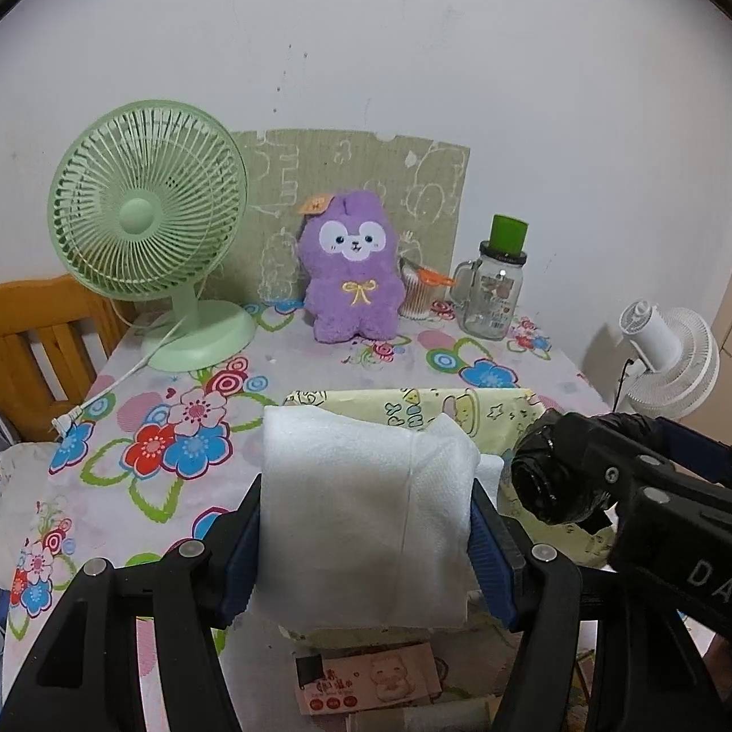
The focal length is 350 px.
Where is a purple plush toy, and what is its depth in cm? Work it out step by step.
Location: (349, 245)
Edge pixels: (308, 273), (396, 262)
Apparent span = √((396 - 308)² + (273 - 262)²) = 89 px
True span ≈ 12.0 cm
Depth = focal length × true span / apparent span = 350 × 12.0 / 89 = 47.2 cm
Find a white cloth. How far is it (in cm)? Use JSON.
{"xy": [365, 507], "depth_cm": 10.1}
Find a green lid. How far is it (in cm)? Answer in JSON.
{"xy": [507, 233], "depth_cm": 41.8}
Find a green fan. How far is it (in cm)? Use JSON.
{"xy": [148, 196], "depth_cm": 23.1}
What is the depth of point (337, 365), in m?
0.43
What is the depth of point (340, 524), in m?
0.10
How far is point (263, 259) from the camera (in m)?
0.51
